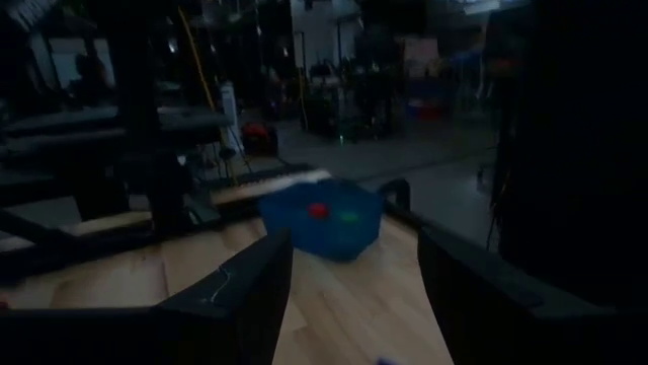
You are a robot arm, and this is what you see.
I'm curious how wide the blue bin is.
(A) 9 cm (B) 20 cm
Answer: (B) 20 cm
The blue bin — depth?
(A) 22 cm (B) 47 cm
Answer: (B) 47 cm
